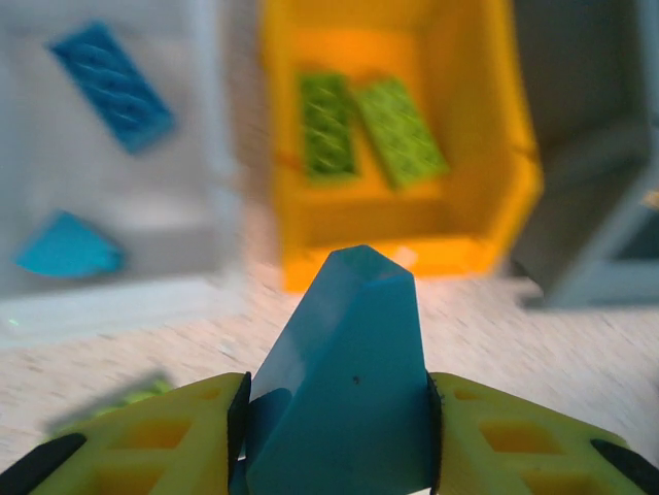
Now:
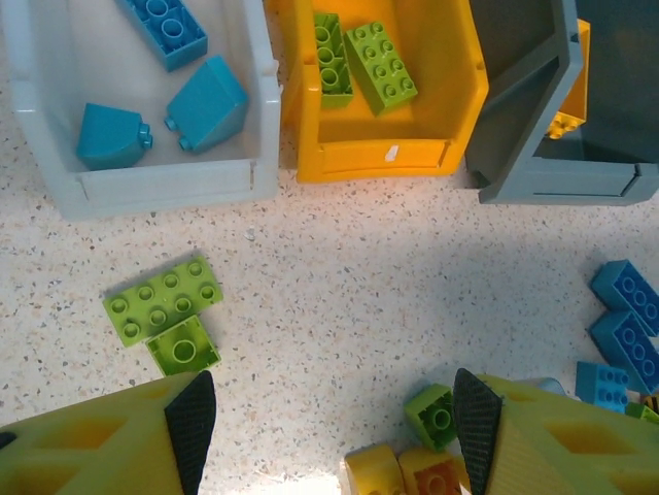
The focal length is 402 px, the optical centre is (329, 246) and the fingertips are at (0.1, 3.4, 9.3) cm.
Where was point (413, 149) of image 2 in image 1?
[431, 250]
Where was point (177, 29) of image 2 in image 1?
[135, 106]
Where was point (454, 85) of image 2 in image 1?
[491, 169]
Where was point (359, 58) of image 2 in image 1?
[370, 126]
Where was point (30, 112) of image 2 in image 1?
out of view
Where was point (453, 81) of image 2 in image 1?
[489, 165]
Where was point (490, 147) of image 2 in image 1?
[542, 237]
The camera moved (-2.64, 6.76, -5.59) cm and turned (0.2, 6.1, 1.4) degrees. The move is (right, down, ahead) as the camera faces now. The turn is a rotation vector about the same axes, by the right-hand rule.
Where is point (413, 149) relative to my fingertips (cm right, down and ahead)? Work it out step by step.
In image 1: (431, 250)
Lens distortion: small
Corrected for the turn = (431, 250) rotated by (-0.2, -6.1, -1.4) degrees = (387, 249)
Parallax in y = 249 - 149 = 100 px
Pixels from centre = 249 - 246 = 3 px
Depth = (focal length * move down - pixels from centre * move ahead) / parallax = (402 * 6.76 - 3 * (-5.59)) / 100 = (2717.52 - (-16.77)) / 100 = 2734.29 / 100 = 27.3 cm
Right of the camera = (x - centre x) * depth / focal length = (413 - 329) * 27.3 / 402 = 5.7 cm
Down from the camera = (y - centre y) * depth / focal length = (149 - 246) * 27.3 / 402 = -6.6 cm
From the fingertips = (right, down, depth) - fingertips = (5.7, -6.6, 27.3) - (0.1, 3.4, 9.3) = (5.6, -10.0, 18.0) cm
Would the fingertips close on that exact spot? no
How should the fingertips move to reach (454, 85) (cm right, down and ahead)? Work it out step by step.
In image 1: (491, 169)
Lens distortion: small
Corrected for the turn = (491, 169) rotated by (-0.2, -6.1, -1.4) degrees = (441, 170)
Parallax in y = 170 - 85 = 85 px
Pixels from centre = 170 - 246 = -76 px
Depth = (focal length * move down - pixels from centre * move ahead) / parallax = (402 * 6.76 - (-76) * (-5.59)) / 85 = (2717.52 - 424.84) / 85 = 2292.68 / 85 = 27.0 cm
Right of the camera: about 8.5 cm
Down from the camera: about -11.0 cm
From the fingertips = (right, down, depth) - fingertips = (8.5, -11.0, 27.0) - (0.1, 3.4, 9.3) = (8.4, -14.4, 17.7) cm
Would the fingertips close on that exact spot? no
